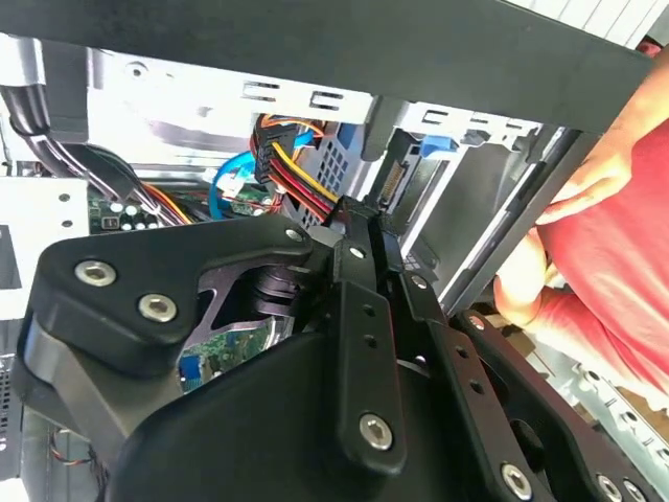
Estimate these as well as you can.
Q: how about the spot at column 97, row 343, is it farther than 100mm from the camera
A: no
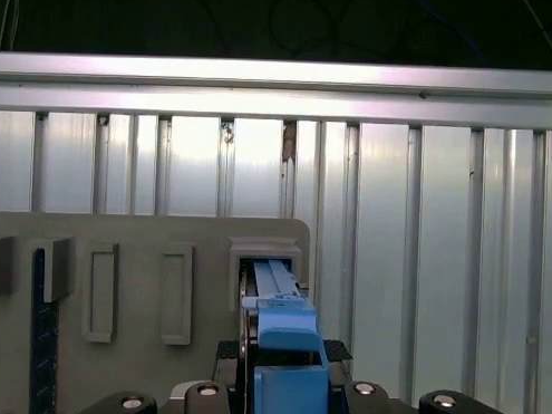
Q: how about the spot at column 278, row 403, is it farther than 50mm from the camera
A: yes
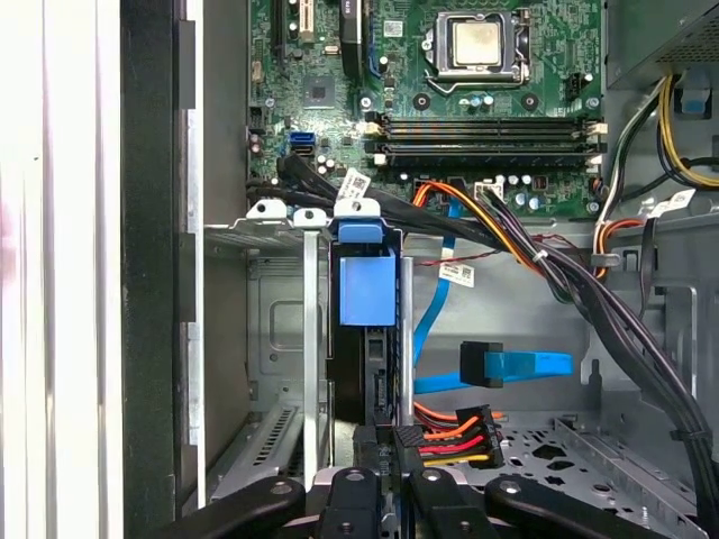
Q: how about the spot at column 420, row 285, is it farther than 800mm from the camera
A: no
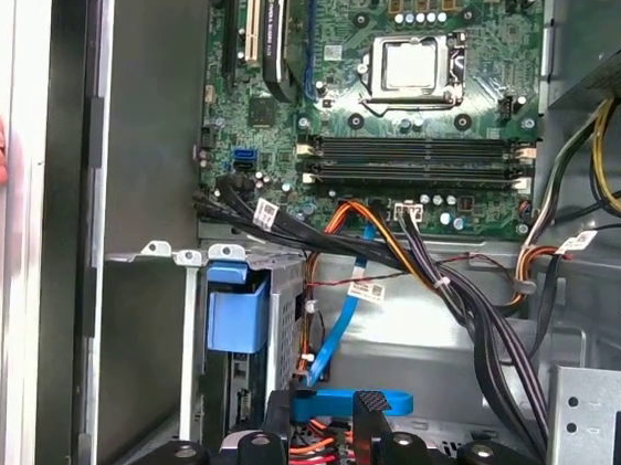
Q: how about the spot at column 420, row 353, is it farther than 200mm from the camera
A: yes
